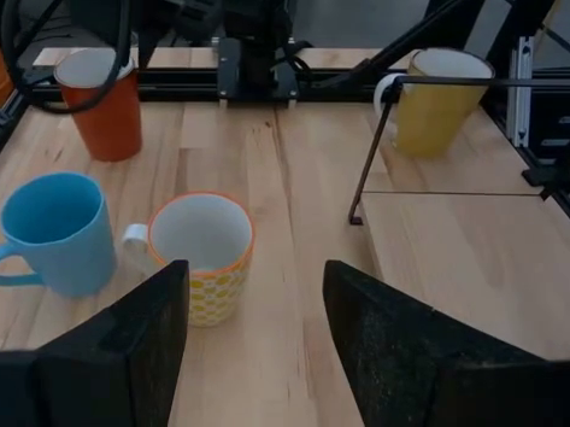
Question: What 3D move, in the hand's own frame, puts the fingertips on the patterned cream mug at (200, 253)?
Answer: Using the gripper's own axes, the move from the fingertips to the patterned cream mug at (200, 253) is 1.4 inches to the left, 3.6 inches down and 8.3 inches forward.

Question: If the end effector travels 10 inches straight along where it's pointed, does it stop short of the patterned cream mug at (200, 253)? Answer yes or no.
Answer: no

